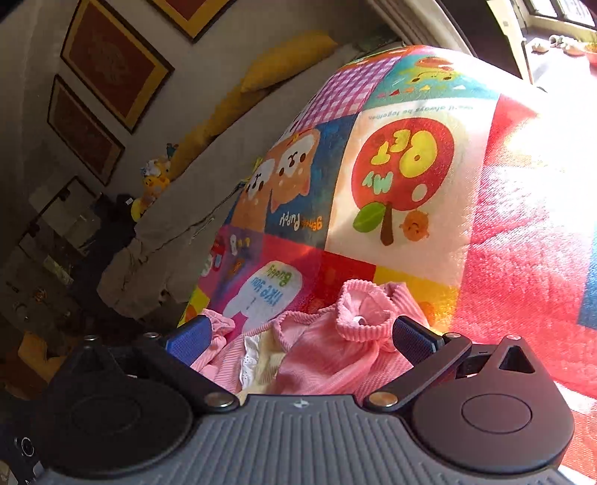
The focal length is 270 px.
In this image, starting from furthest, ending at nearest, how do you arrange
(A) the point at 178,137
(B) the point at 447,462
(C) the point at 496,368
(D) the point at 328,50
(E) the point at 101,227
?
(E) the point at 101,227, (A) the point at 178,137, (D) the point at 328,50, (C) the point at 496,368, (B) the point at 447,462

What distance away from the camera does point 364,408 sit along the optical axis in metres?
0.058

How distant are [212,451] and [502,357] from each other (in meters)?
0.088

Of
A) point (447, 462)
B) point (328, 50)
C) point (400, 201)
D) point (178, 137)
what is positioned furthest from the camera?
point (178, 137)

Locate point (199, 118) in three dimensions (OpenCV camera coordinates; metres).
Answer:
(-0.577, -0.768, 1.382)

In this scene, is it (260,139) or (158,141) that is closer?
(260,139)

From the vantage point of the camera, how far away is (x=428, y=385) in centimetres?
6.4

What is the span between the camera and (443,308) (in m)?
0.196

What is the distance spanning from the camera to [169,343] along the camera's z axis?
0.092 meters

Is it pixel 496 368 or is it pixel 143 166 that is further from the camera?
pixel 143 166

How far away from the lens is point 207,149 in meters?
1.338

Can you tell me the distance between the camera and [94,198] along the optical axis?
7.486 ft

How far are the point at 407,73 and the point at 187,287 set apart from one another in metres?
1.148

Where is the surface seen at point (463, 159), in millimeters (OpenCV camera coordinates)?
(142, -83, 204)

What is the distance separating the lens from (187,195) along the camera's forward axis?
1.566 m

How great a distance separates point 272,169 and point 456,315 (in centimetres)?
44.6

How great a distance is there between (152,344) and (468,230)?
0.707 ft

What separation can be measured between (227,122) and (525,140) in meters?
1.323

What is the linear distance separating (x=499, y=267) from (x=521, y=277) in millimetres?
19

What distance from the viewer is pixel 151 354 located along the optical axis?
0.075 meters

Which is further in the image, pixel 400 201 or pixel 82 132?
pixel 82 132

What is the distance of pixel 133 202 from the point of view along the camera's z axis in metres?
2.058

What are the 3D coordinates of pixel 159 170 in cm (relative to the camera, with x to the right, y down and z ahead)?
(-96.5, -56.7, 166.5)
